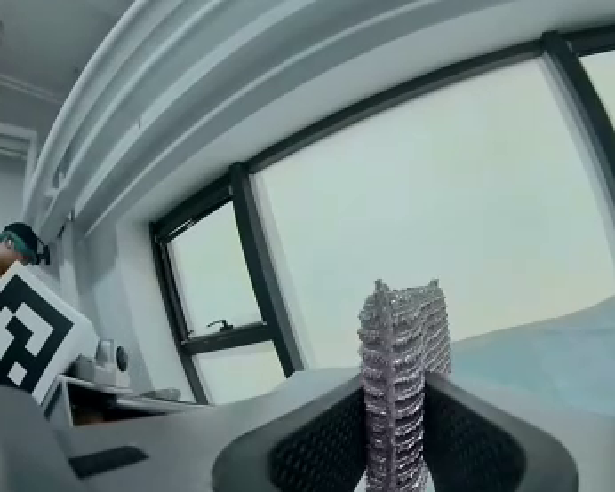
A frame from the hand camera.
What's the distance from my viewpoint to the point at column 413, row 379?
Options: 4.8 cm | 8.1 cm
8.1 cm
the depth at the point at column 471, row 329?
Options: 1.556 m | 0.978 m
0.978 m
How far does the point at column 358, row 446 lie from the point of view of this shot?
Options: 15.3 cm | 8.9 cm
8.9 cm
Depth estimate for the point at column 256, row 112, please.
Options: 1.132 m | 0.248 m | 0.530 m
1.132 m
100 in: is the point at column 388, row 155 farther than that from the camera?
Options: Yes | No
No
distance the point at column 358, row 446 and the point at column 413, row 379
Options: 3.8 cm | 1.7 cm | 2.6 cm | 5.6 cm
3.8 cm
